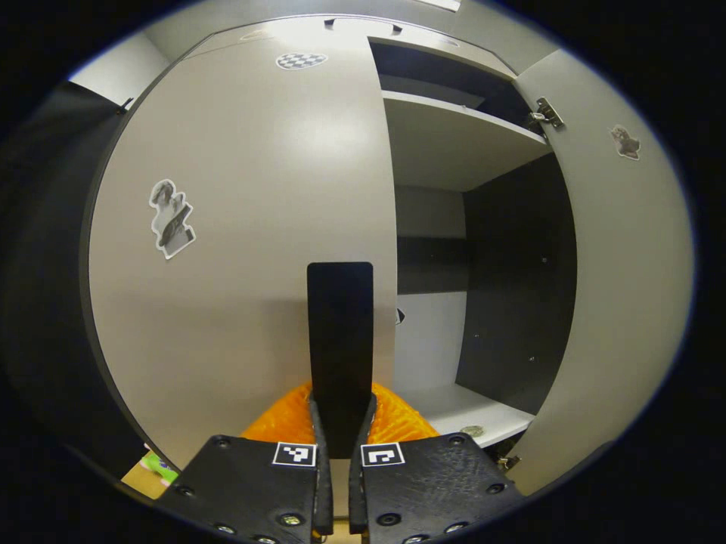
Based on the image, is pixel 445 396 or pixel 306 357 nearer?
pixel 306 357

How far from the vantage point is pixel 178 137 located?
0.120 meters

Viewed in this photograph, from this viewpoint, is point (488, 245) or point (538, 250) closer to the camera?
point (538, 250)

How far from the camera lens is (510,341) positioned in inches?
12.30

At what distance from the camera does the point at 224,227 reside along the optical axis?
0.435 feet

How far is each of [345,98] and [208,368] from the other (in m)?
0.253

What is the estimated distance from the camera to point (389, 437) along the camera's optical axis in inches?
2.95

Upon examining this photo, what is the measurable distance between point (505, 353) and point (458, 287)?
0.604 feet

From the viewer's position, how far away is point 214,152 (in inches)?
5.05

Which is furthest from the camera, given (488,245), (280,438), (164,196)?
(488,245)

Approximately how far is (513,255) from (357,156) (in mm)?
295

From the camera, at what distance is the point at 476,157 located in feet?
0.936

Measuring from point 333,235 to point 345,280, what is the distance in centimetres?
4.8

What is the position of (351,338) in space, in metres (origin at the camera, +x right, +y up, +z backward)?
(-0.005, -0.035, -0.110)

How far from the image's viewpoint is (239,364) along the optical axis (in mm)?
135

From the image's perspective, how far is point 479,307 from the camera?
1.345 ft

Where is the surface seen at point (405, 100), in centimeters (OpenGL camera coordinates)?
(4.5, 18.3, -17.2)

